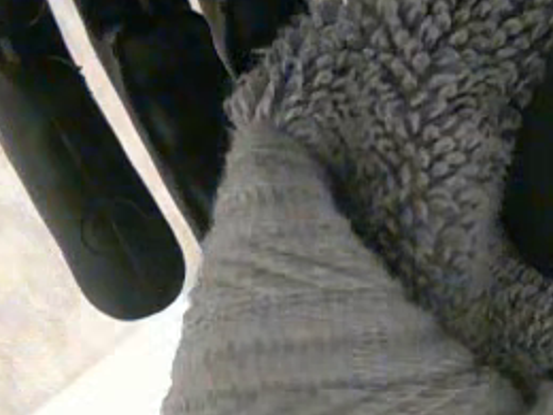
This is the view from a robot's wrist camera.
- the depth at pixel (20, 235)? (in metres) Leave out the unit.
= 0.565
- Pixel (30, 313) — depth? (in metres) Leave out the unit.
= 0.568
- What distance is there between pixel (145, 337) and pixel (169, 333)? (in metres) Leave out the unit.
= 0.029
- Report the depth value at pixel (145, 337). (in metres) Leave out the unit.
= 0.578
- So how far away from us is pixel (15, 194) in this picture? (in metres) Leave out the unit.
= 0.564
